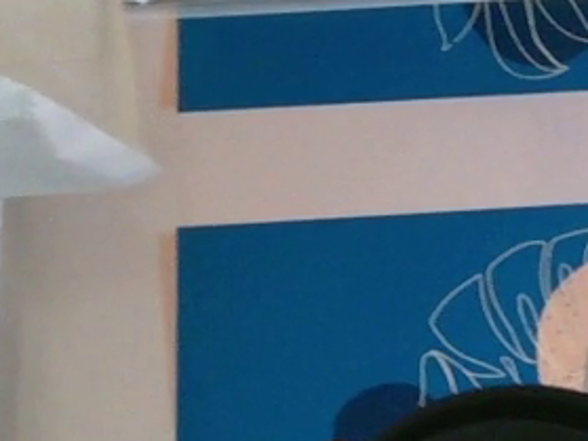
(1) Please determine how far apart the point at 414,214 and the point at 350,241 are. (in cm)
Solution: 6.3 cm
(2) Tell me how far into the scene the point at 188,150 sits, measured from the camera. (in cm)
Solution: 79.8 cm
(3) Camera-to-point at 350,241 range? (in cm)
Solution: 76.2 cm
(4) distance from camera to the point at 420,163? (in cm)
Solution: 77.1 cm
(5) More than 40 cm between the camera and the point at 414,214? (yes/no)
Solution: Yes
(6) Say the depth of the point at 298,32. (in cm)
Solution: 81.4 cm
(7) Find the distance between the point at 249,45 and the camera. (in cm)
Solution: 81.6 cm
